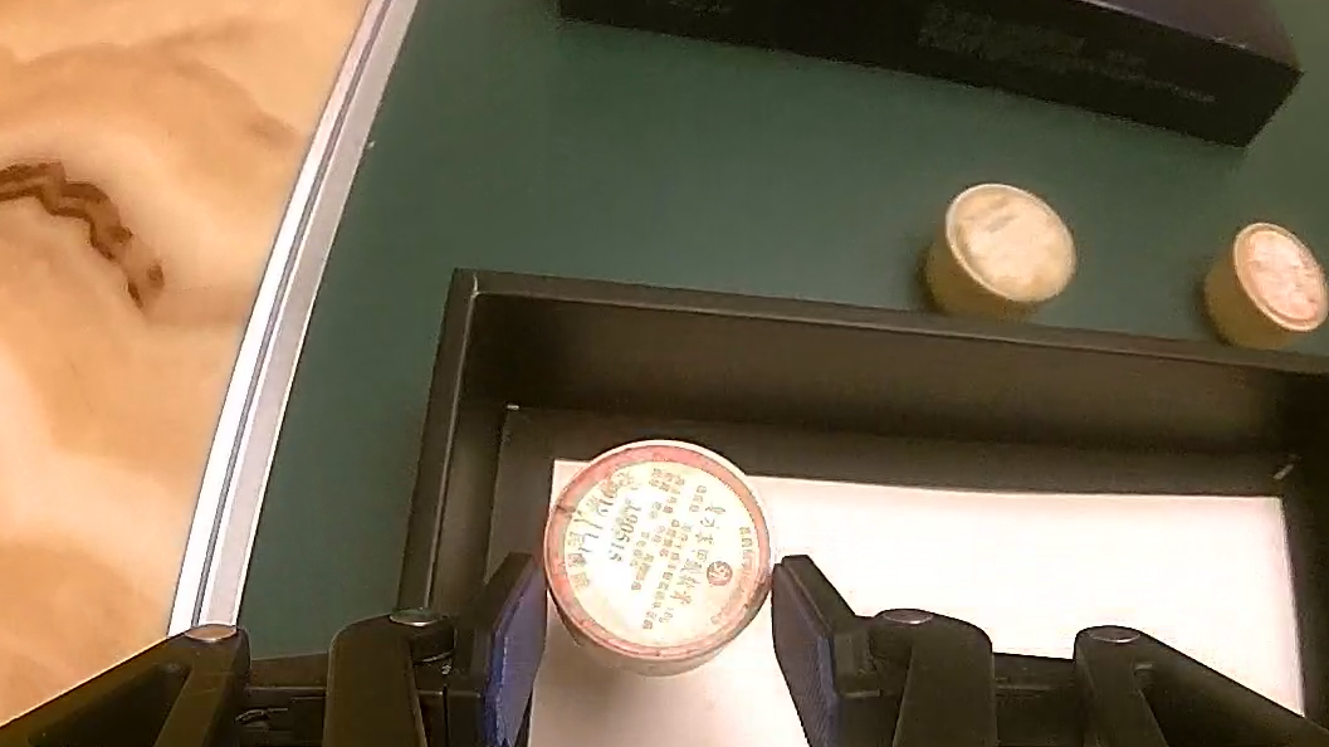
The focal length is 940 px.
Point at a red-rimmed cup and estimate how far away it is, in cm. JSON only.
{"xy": [658, 553], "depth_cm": 14.9}
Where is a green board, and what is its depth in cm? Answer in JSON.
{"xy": [532, 145], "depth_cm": 28.2}
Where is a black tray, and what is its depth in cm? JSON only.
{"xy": [546, 366], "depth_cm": 21.8}
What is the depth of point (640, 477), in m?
0.155
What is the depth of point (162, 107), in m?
0.296
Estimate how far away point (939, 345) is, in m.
0.200
